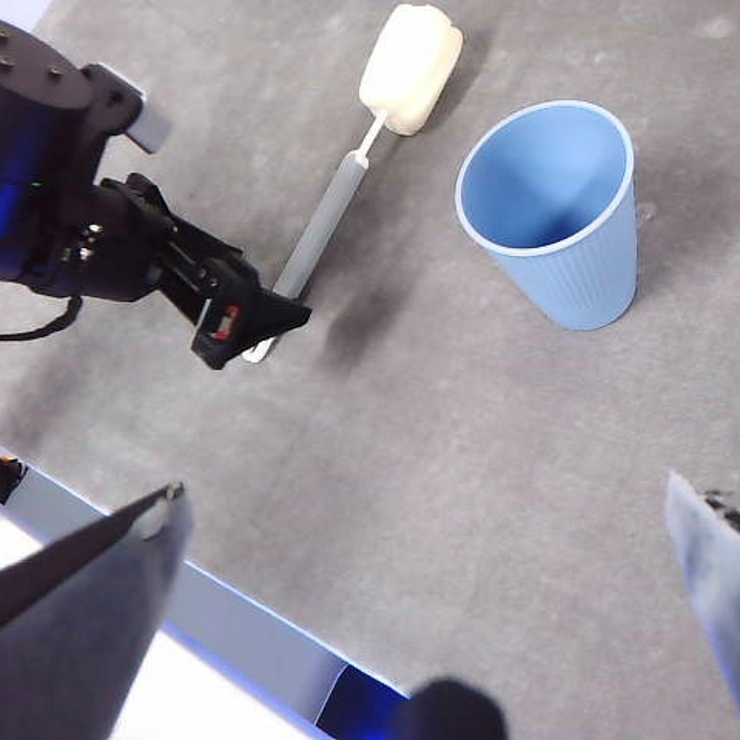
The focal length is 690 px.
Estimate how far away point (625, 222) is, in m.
0.31
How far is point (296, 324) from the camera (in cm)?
41.8
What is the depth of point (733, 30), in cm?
43.7
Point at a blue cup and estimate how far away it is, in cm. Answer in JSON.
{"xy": [544, 184], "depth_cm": 36.9}
